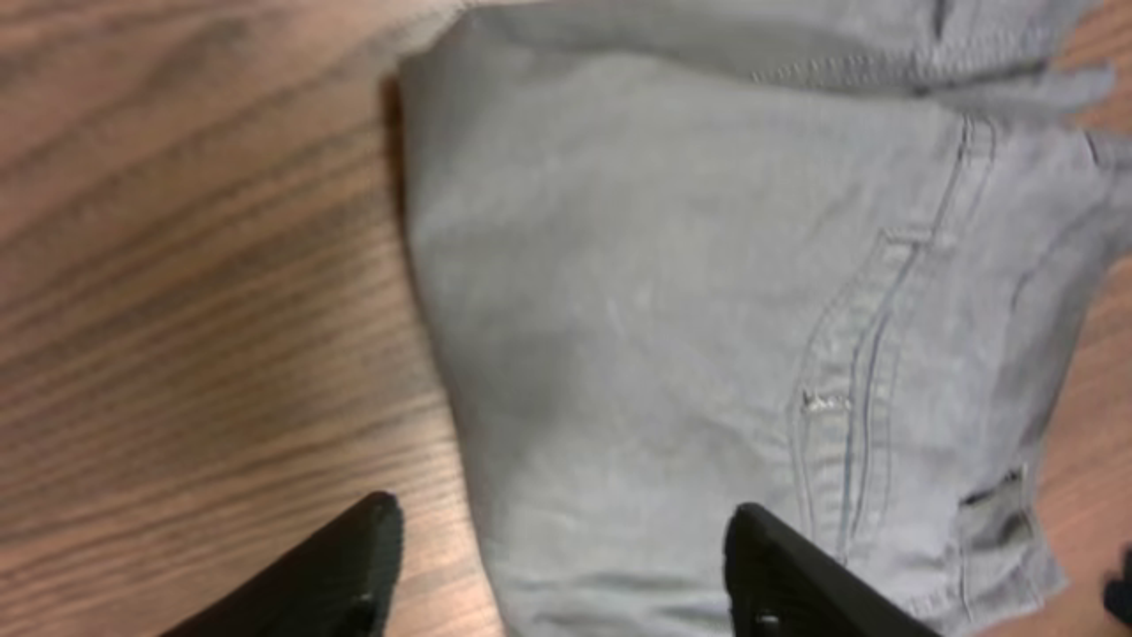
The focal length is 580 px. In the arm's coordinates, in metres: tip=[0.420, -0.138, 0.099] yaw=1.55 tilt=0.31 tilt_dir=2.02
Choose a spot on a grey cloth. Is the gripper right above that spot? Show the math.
Grey cloth: at (768, 239)
Spot straight below the gripper: (479, 325)
Offset right in the picture ≈ 0.104 m
Offset up in the picture ≈ 0.025 m
Picture right, in the arm's axes = (cos(yaw), sin(yaw)) = (cos(1.55), sin(1.55)) = (0.021, 1.000)
Picture up, in the arm's axes = (-sin(yaw), cos(yaw)) = (-1.000, 0.021)
Move = offset right · picture right + offset up · picture up = 0.104 · (0.021, 1.000) + 0.025 · (-1.000, 0.021) = (-0.023, 0.105) m
New position = tip + move = (0.420, -0.138) + (-0.023, 0.105) = (0.397, -0.033) m
Distance to move = √((-0.023)² + 0.105²) = 0.107 m
Lined up (within 0.02 m)? 0.107 ≥ 0.02, so no
